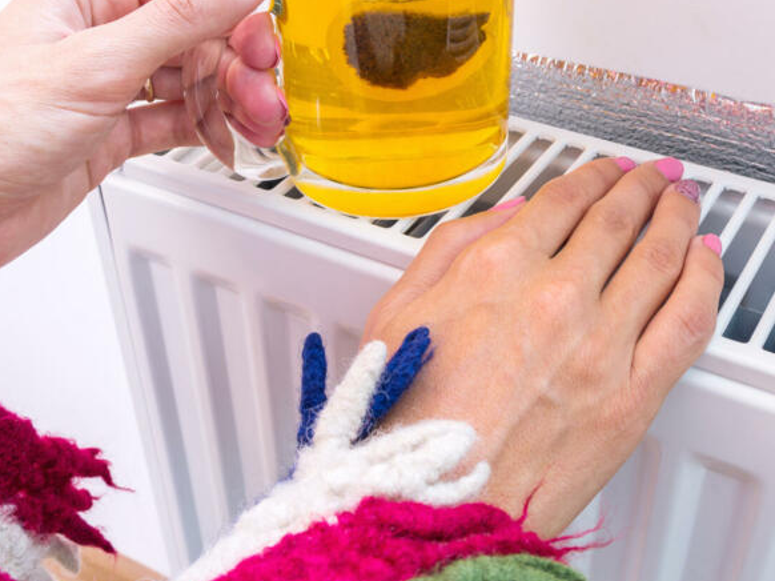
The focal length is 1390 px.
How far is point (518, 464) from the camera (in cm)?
40.5
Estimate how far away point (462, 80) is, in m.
0.424
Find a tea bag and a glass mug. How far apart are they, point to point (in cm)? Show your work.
Tea bag: pixel (412, 44), depth ≈ 41.1 cm
Glass mug: pixel (389, 41), depth ≈ 41.0 cm
Difference across the image ≈ 0.6 cm
Depth difference = 41.1 - 41.0 = 0.1 cm
Total distance = sqrt(difference across the image^2 + depth difference^2) = sqrt(0.6^2 + 0.1^2) = 0.6 cm
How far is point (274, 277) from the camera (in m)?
0.489
